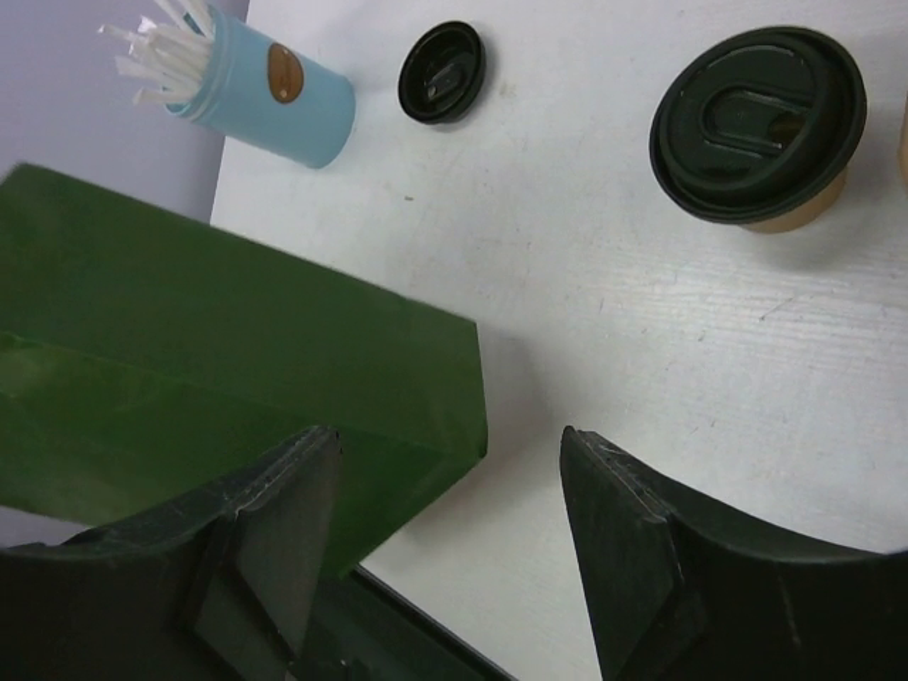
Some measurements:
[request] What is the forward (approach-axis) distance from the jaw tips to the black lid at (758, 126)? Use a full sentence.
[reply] To be level with the black lid at (758, 126), the gripper must still advance 5.7 inches.
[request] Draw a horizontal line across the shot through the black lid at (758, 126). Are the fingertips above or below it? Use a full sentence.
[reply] The fingertips appear below the black lid at (758, 126) in the shot.
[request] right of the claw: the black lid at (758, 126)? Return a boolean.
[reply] True
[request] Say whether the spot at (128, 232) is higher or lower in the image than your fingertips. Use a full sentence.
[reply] The spot at (128, 232) is higher in the image.
